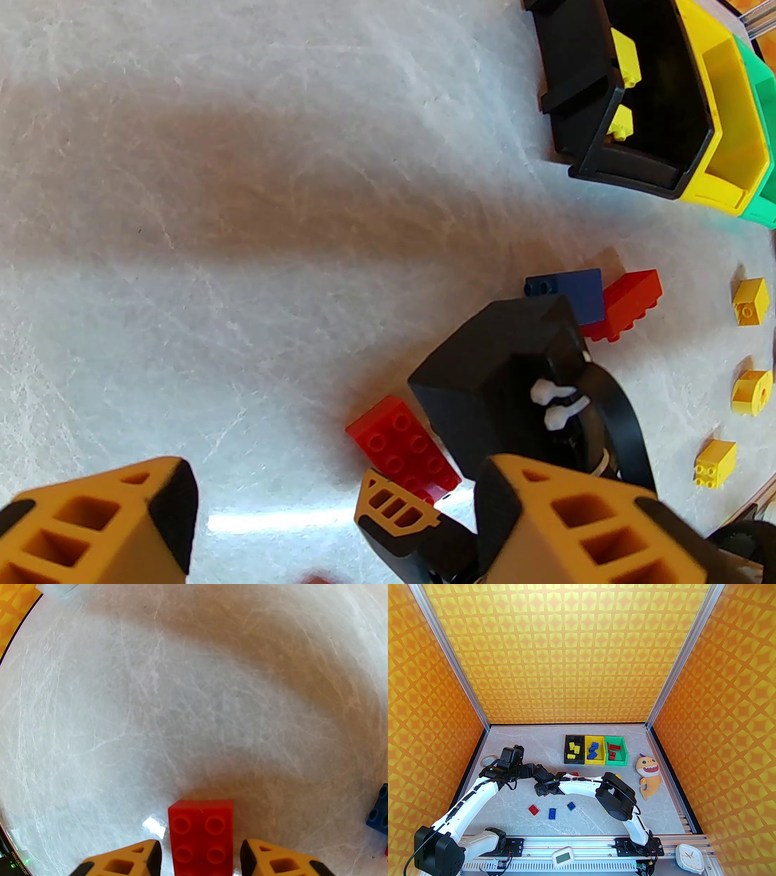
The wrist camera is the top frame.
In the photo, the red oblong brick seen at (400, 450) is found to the right of the gripper.
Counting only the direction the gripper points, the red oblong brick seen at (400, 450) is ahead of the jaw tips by 8.4 centimetres.
